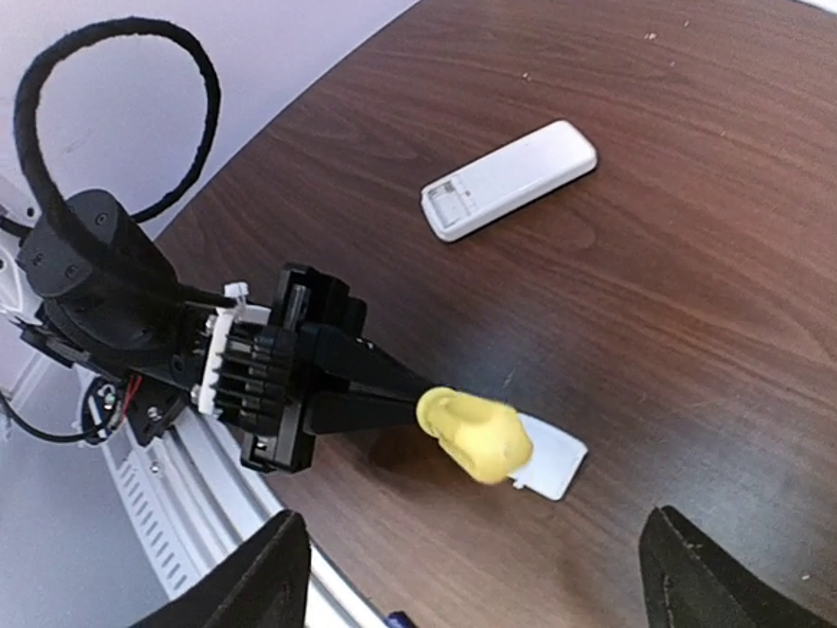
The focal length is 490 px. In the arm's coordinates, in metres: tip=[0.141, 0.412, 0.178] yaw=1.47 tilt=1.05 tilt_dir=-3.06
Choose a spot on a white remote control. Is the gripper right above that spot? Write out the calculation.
White remote control: at (481, 192)
Spot straight below the gripper: (576, 557)
Gap right in the picture ≈ -0.037 m
Gap up in the picture ≈ 0.248 m
Picture right, in the arm's axes = (cos(yaw), sin(yaw)) = (cos(1.47), sin(1.47)) = (0.101, 0.995)
Picture up, in the arm's axes = (-sin(yaw), cos(yaw)) = (-0.995, 0.101)
Move = gap right × picture right + gap up × picture up = -0.037 × (0.101, 0.995) + 0.248 × (-0.995, 0.101) = (-0.250, -0.012) m
New position = tip + move = (0.141, 0.412) + (-0.250, -0.012) = (-0.109, 0.400) m
Distance to move = √((-0.250)² + (-0.012)²) = 0.250 m
Lined up (within 0.02 m)? 0.250 ≥ 0.02, so no
